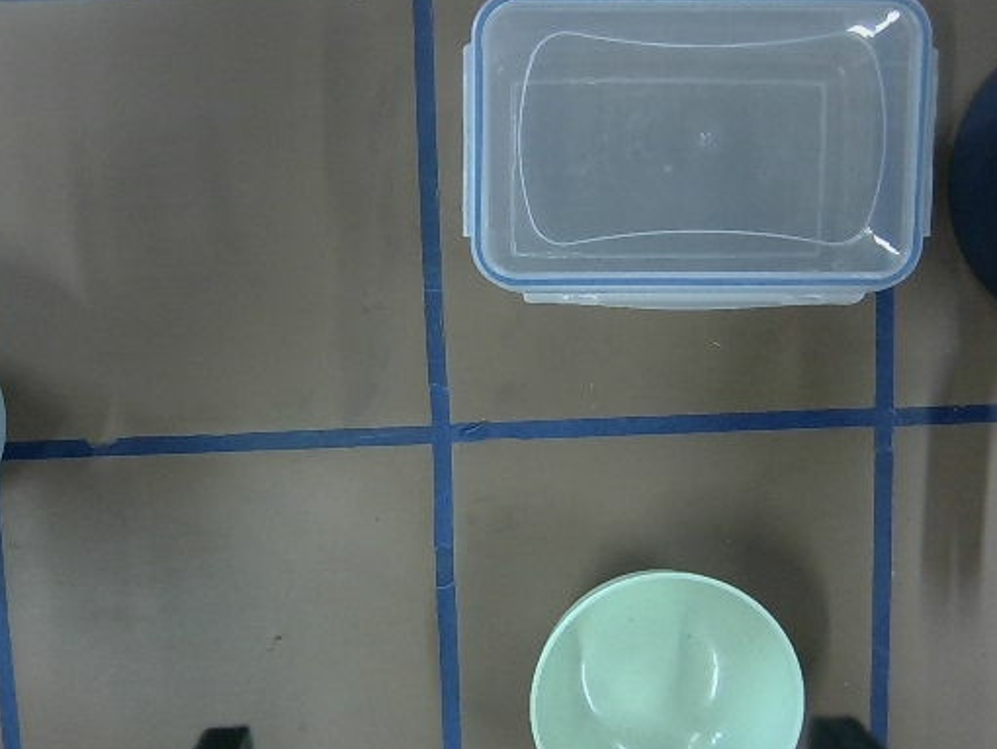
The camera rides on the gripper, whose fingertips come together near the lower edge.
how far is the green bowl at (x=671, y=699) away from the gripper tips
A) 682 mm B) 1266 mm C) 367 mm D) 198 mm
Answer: C
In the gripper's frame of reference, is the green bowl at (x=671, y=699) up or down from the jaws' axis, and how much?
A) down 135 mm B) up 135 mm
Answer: A
